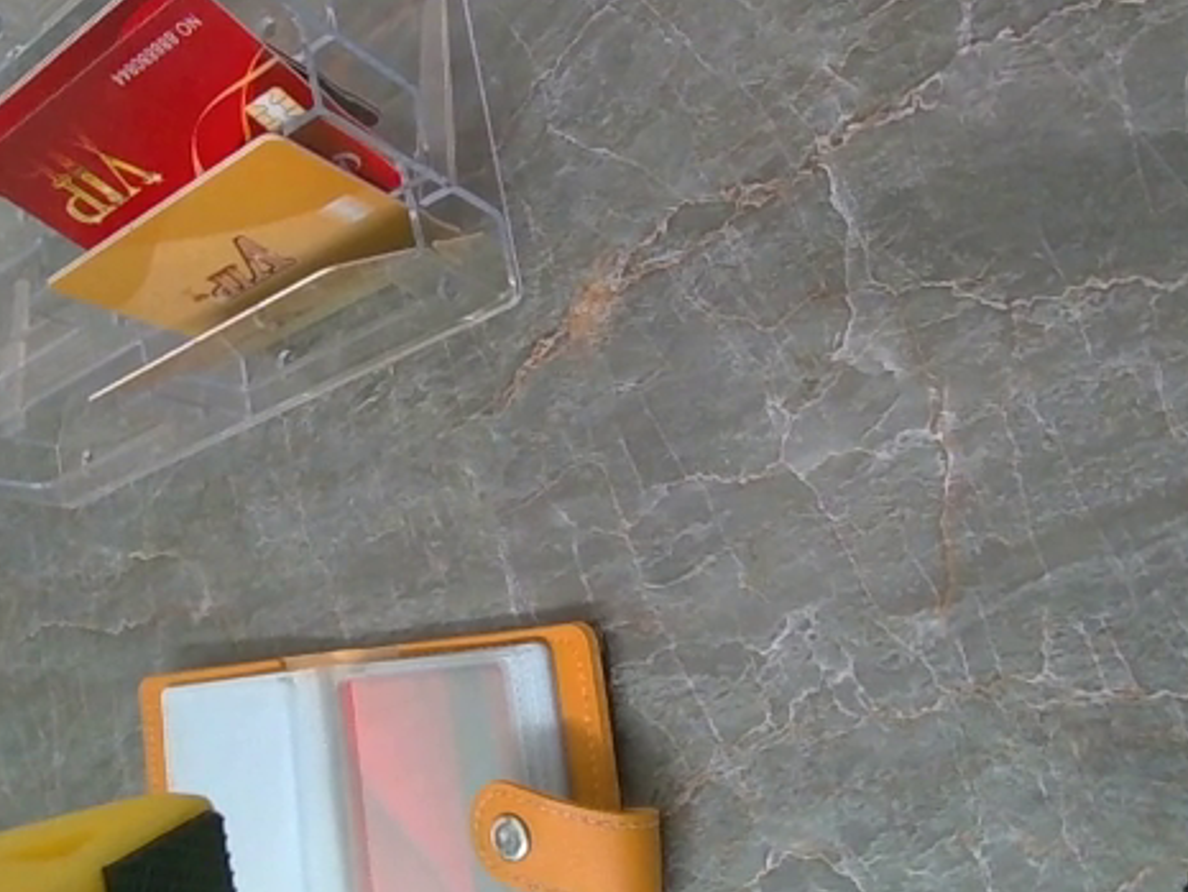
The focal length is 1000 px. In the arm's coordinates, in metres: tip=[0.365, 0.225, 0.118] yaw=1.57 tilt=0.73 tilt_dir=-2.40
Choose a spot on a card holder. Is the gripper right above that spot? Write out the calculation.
Card holder: at (448, 880)
Where the gripper would land: (997, 688)
Gap right in the picture ≈ -0.124 m
Gap up in the picture ≈ -0.052 m
Picture right, in the arm's axes = (cos(yaw), sin(yaw)) = (cos(1.57), sin(1.57)) = (0.001, 1.000)
Picture up, in the arm's axes = (-sin(yaw), cos(yaw)) = (-1.000, 0.001)
Move = gap right × picture right + gap up × picture up = -0.124 × (0.001, 1.000) + (-0.052) × (-1.000, 0.001) = (0.052, -0.124) m
Target = tip + move = (0.365, 0.225) + (0.052, -0.124) = (0.417, 0.101) m
Length of the move = √(0.052² + (-0.124)²) = 0.134 m
Lined up (within 0.02 m)? 0.134 ≥ 0.02, so no
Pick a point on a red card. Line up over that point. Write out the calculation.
Red card: at (180, 90)
Where the gripper would land: (997, 688)
Gap right in the picture ≈ -0.144 m
Gap up in the picture ≈ 0.118 m
Picture right, in the arm's axes = (cos(yaw), sin(yaw)) = (cos(1.57), sin(1.57)) = (0.001, 1.000)
Picture up, in the arm's axes = (-sin(yaw), cos(yaw)) = (-1.000, 0.001)
Move = gap right × picture right + gap up × picture up = -0.144 × (0.001, 1.000) + 0.118 × (-1.000, 0.001) = (-0.118, -0.144) m
Target = tip + move = (0.365, 0.225) + (-0.118, -0.144) = (0.247, 0.081) m
Length of the move = √((-0.118)² + (-0.144)²) = 0.186 m
Lined up to begin with (within 0.02 m)? 0.186 ≥ 0.02, so no
